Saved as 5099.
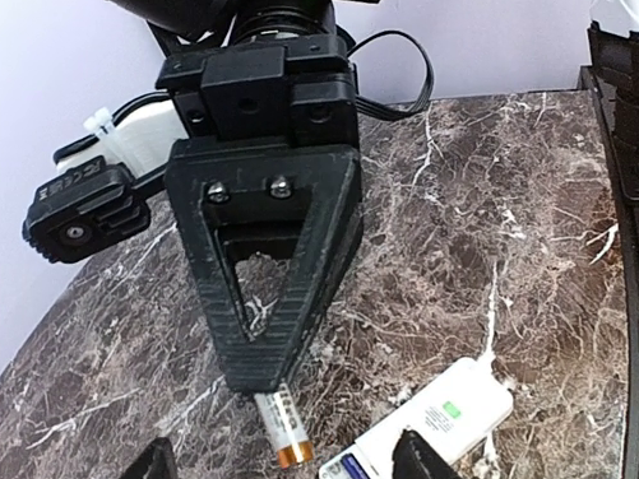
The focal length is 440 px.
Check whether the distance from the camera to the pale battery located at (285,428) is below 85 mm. No
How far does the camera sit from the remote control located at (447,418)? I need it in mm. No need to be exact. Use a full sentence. The estimated depth of the remote control located at (447,418) from the camera is 270 mm.
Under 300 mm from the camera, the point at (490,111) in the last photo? No
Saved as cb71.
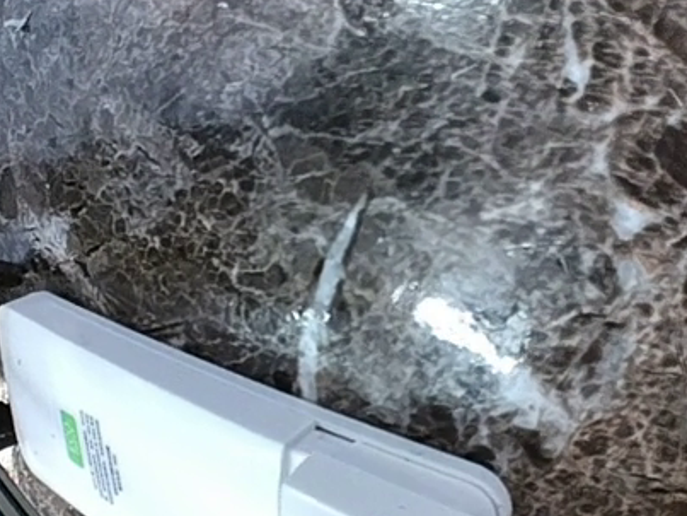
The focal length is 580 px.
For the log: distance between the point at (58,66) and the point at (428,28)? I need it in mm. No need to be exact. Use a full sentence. The estimated distance from the point at (428,28) to the point at (58,66) is 101 mm.
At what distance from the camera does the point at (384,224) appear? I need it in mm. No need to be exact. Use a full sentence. The point at (384,224) appears at a camera distance of 91 mm.
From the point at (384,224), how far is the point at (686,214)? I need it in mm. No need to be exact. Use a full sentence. The distance from the point at (384,224) to the point at (686,214) is 45 mm.
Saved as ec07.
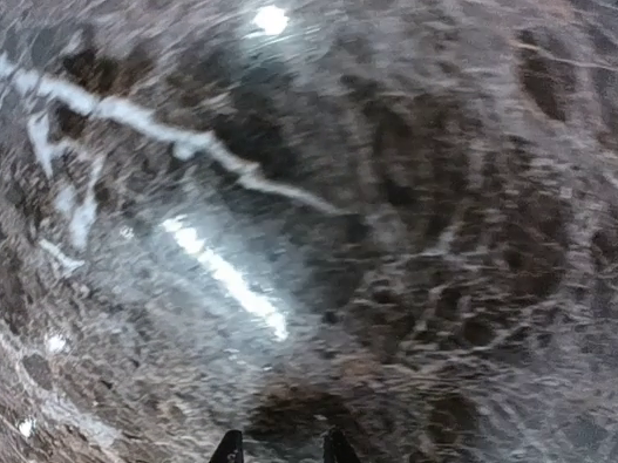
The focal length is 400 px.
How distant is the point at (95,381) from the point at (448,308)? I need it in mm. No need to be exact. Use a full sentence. Between the point at (448,308) and the point at (95,381), the distance is 106 mm.
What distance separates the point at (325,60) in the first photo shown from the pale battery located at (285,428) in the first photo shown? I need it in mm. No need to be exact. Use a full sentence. A straight line from the point at (325,60) in the first photo shown to the pale battery located at (285,428) in the first photo shown would be 108 mm long.
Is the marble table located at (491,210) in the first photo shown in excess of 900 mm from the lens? No
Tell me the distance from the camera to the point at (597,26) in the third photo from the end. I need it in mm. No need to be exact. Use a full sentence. The point at (597,26) in the third photo from the end appears at a camera distance of 317 mm.
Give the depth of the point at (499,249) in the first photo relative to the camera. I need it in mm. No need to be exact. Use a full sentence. The distance from the camera to the point at (499,249) in the first photo comes out to 380 mm.
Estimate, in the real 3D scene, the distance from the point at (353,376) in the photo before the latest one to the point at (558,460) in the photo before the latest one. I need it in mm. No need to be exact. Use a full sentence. The point at (353,376) in the photo before the latest one and the point at (558,460) in the photo before the latest one are 38 mm apart.
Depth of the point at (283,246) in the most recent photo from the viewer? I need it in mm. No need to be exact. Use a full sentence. The camera is separated from the point at (283,246) in the most recent photo by 87 mm.
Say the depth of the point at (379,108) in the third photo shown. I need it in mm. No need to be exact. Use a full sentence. The distance between the lens and the point at (379,108) in the third photo shown is 78 mm.
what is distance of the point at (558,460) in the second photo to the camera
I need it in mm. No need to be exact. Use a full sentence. Seen from the camera, the point at (558,460) in the second photo lies at a depth of 82 mm.
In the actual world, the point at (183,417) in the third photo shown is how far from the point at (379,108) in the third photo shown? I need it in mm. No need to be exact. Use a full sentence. The straight-line distance between the point at (183,417) in the third photo shown and the point at (379,108) in the third photo shown is 97 mm.
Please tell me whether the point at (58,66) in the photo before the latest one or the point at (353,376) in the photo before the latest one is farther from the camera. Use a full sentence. Comparing the point at (58,66) in the photo before the latest one with the point at (353,376) in the photo before the latest one, the object at greater depth is the point at (58,66) in the photo before the latest one.
